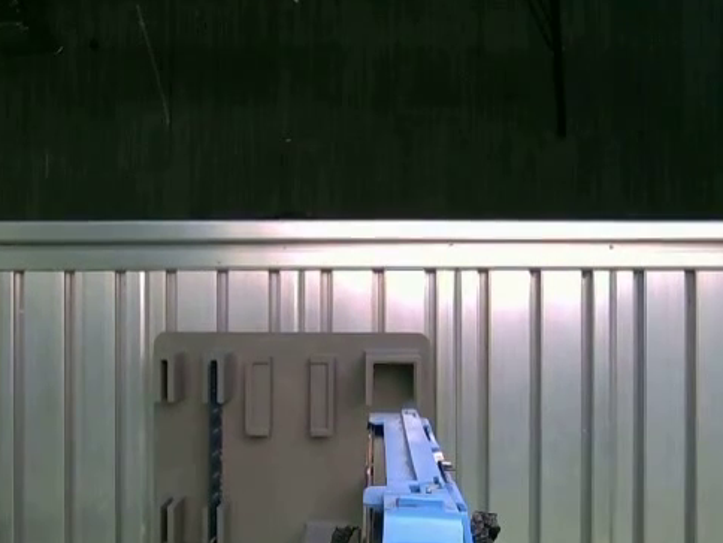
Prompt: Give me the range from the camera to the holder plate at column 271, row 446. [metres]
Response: 0.4 metres

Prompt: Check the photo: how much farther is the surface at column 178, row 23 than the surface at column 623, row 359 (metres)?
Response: 0.9 metres

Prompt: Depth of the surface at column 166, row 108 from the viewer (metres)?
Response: 1.3 metres

